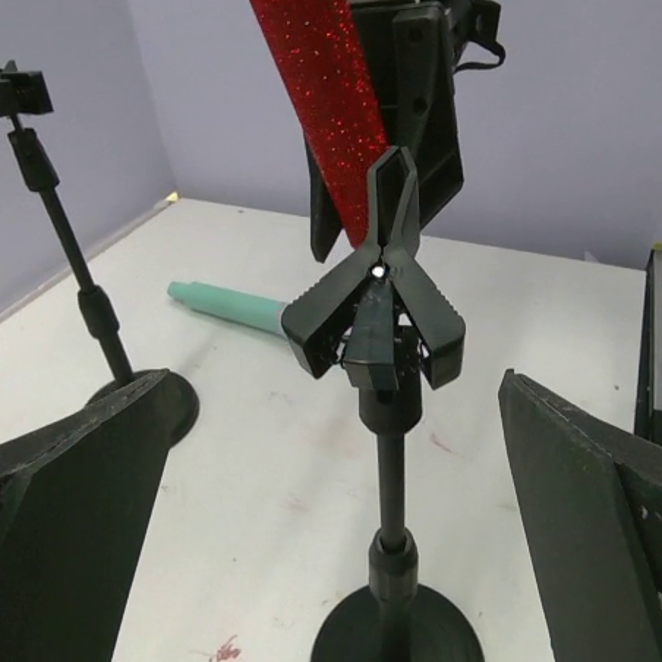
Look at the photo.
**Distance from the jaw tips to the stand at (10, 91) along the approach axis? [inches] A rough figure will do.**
10 in

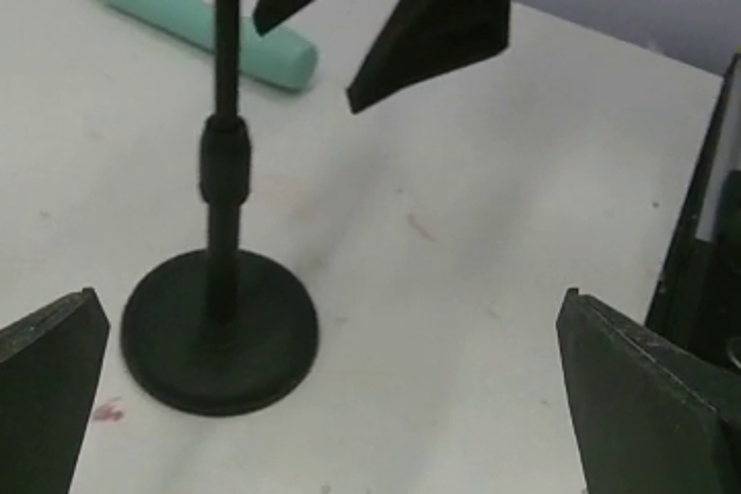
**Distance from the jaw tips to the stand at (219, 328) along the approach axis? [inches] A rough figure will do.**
6 in

